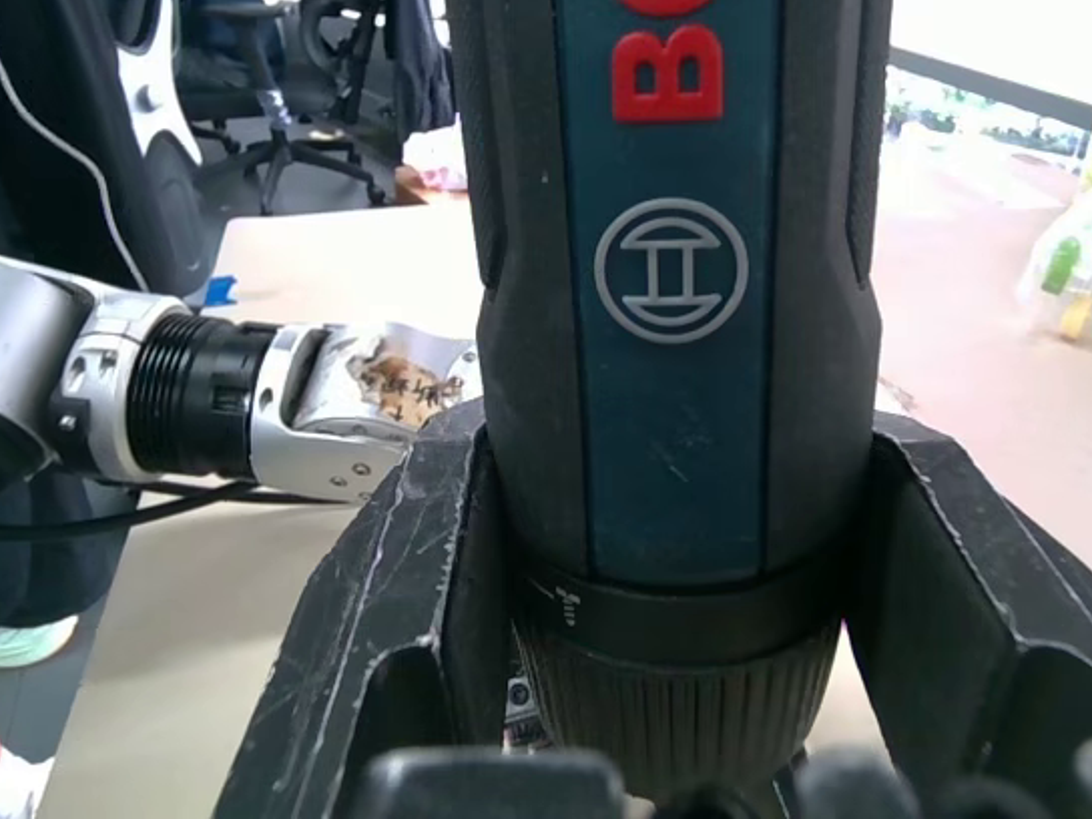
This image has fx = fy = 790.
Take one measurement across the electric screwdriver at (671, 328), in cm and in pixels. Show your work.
True span ≈ 3.4 cm
Edge pixels: (480, 328), (880, 328)
Span in the image = 880 - 480 = 400 px
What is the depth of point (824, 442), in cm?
6.8
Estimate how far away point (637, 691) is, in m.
0.076
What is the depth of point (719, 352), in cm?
6.3
